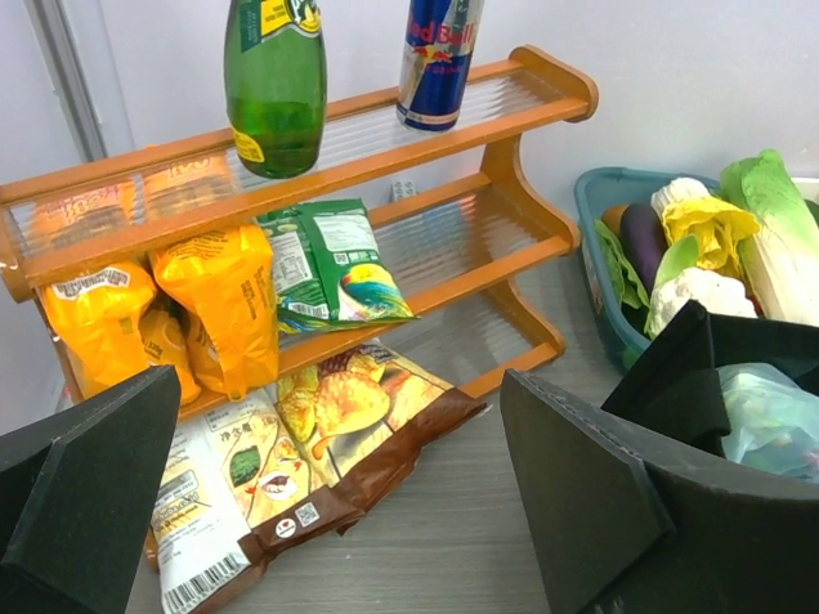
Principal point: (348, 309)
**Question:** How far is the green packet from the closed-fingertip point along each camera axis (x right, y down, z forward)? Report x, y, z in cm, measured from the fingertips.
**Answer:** [-0.5, -3.1, 32.5]

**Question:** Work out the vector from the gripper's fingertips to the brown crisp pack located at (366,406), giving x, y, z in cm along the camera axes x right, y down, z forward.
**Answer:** [1.9, 7.0, 36.2]

